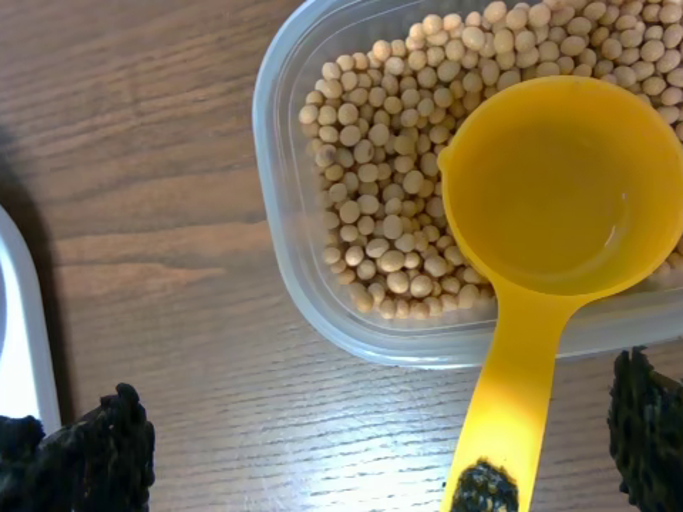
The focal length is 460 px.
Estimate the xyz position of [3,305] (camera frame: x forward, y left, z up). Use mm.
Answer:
(221, 157, -23)

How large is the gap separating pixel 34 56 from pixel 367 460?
0.26 metres

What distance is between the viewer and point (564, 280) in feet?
0.43

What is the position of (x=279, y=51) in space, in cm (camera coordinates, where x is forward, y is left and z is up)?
(14.0, 1.8, 6.2)

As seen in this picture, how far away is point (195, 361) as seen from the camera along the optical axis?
229mm

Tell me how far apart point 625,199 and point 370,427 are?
0.14 meters

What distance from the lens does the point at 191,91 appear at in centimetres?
22.7

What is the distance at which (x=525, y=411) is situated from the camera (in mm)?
117

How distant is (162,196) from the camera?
23.1 centimetres

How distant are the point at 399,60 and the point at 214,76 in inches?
4.31

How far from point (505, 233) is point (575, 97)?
0.147 ft

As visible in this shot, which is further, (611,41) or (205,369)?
(205,369)

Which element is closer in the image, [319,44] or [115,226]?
[319,44]

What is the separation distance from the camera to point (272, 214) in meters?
0.14

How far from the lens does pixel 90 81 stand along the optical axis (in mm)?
238

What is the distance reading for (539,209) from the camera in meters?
0.14

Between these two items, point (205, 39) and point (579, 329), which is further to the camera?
point (205, 39)

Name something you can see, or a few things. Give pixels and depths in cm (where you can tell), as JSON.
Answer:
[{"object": "beans", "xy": [383, 169], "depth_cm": 15.7}, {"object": "clear plastic tub", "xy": [286, 226]}, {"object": "empty yellow scoop", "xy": [561, 214], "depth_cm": 14.3}]
